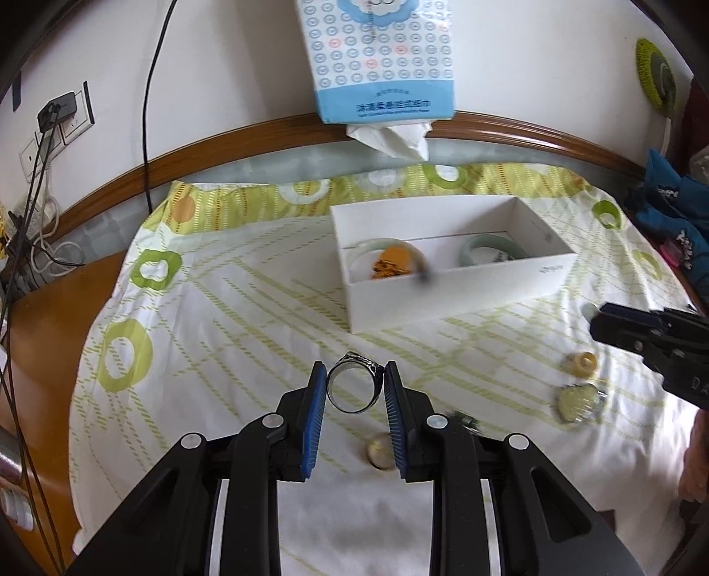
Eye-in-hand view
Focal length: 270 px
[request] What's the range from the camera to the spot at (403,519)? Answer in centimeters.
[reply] The depth is 10.1 cm.
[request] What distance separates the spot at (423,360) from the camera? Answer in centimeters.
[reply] Estimated at 16.4 cm.
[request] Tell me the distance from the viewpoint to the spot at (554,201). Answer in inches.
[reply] The spot at (554,201) sits about 12.1 in away.
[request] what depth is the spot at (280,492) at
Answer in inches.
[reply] Somewhere near 4.4 in.
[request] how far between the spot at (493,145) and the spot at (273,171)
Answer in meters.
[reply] I get 0.335 m.
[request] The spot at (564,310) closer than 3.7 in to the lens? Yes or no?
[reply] no
